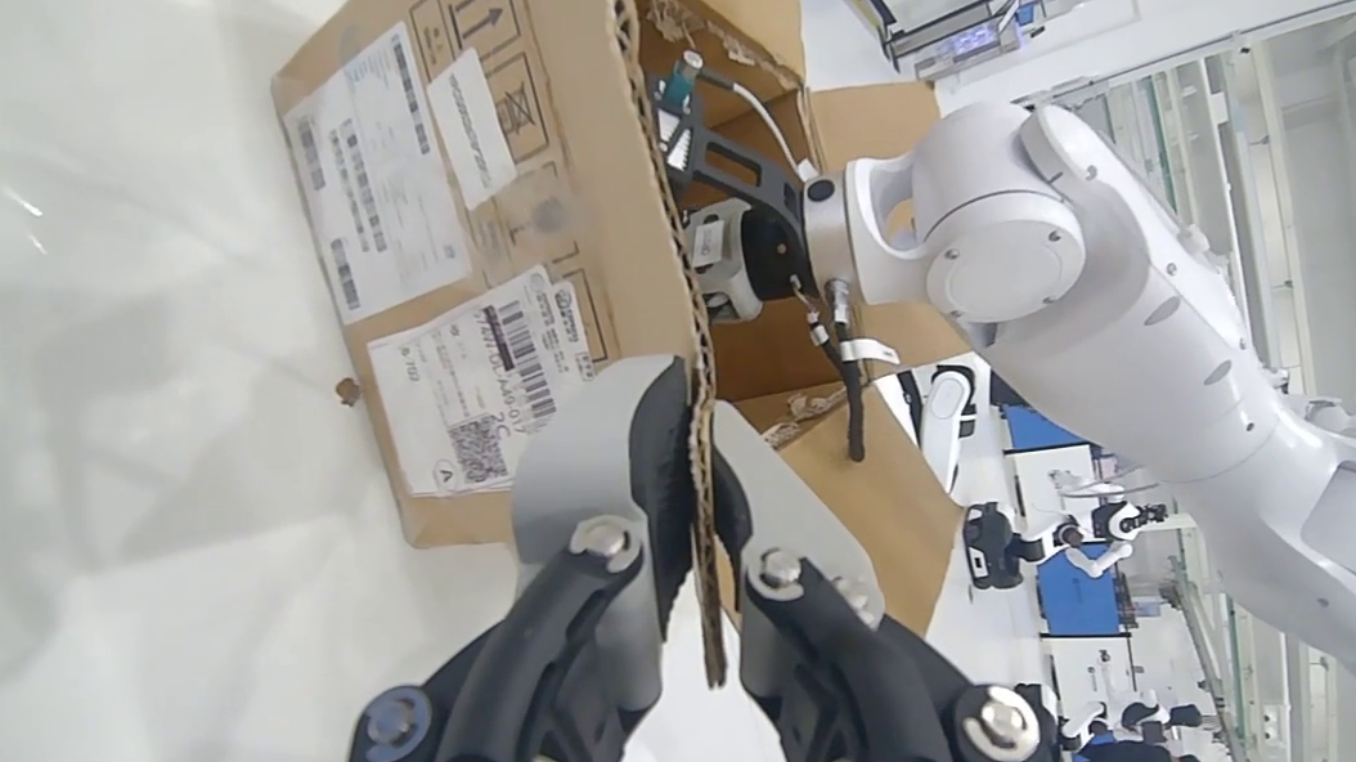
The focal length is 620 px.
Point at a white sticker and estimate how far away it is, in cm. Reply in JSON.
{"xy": [386, 222], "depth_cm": 25.1}
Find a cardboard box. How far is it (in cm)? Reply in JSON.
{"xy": [466, 117], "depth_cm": 21.5}
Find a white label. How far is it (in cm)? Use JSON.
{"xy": [466, 386], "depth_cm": 24.9}
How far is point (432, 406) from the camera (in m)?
0.263
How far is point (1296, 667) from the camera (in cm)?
616.6
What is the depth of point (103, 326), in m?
0.216
